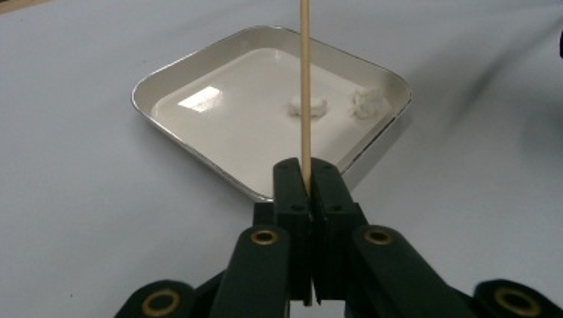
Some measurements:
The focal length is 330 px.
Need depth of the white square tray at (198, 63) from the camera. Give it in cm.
Looks like 24.7 cm.
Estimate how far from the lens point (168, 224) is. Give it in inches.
Roughly 6.4 in from the viewpoint.
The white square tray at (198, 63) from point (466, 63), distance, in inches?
9.0 in
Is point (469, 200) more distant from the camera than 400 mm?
No.
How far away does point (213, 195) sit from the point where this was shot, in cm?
17.6 cm, roughly.
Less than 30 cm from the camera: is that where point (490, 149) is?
Yes.
